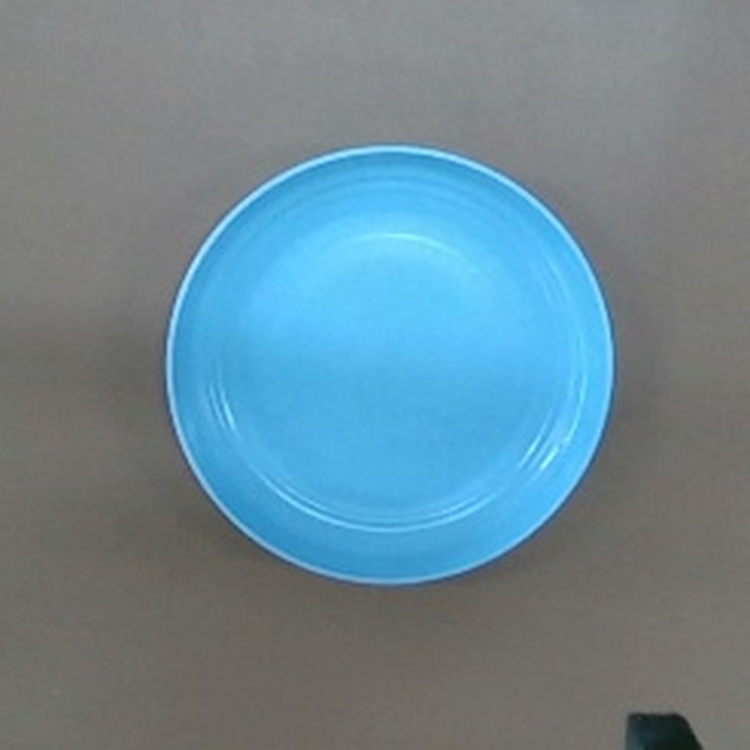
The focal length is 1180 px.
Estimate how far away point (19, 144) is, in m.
0.532
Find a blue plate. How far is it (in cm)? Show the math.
Position in the image: (390, 365)
Edges: (236, 210), (545, 519)
Span in pixels = √((545 - 236)² + (519 - 210)²) = 437 px
Actual span ≈ 19.6 cm
Distance = focal length · actual span / span in pixels = 1180 · 19.6 / 437 = 52.9 cm
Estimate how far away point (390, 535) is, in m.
0.542
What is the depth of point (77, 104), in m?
0.529
